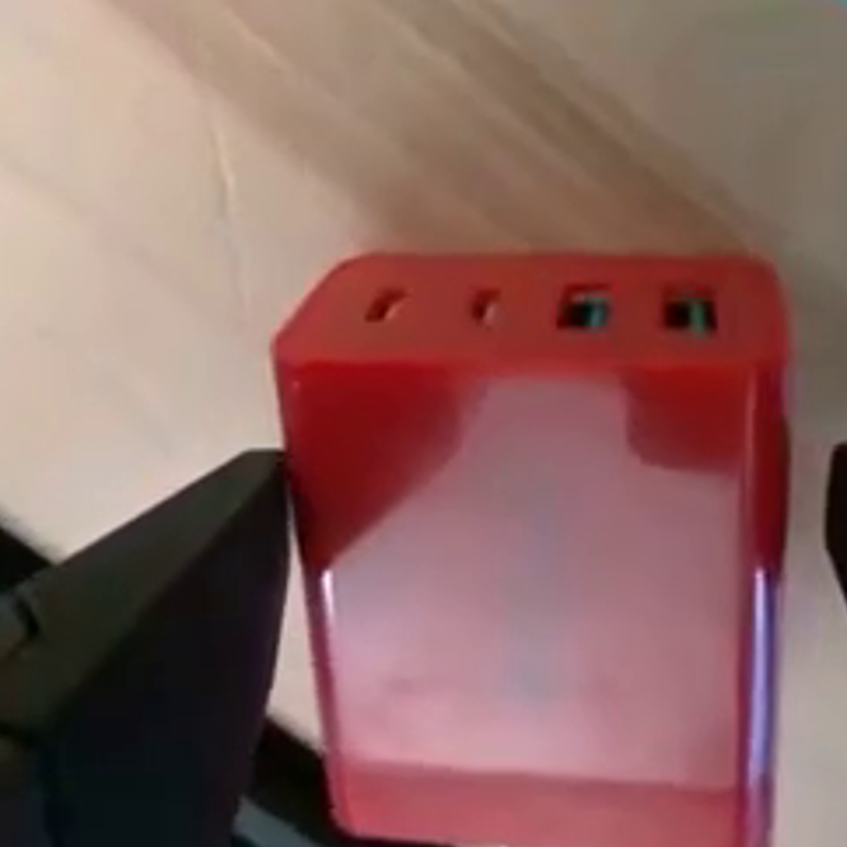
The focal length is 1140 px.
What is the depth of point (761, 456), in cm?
9.3
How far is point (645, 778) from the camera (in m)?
0.10
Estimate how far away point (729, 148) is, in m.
0.11
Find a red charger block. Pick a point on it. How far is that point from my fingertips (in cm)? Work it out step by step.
Where the fingertips would meet: pixel (579, 503), depth ≈ 10.9 cm
Red charger block: pixel (537, 540), depth ≈ 9.9 cm
Forward = object depth − fingertip depth = 9.9 − 10.9 = -1.0 cm
Right of the fingertips ≈ -0.5 cm
Down from the fingertips ≈ 0.2 cm
Straight-line distance = √(forward² + right² + down²) = √((-1.0)² + (-0.5)² + 0.2²) = 1.1 cm
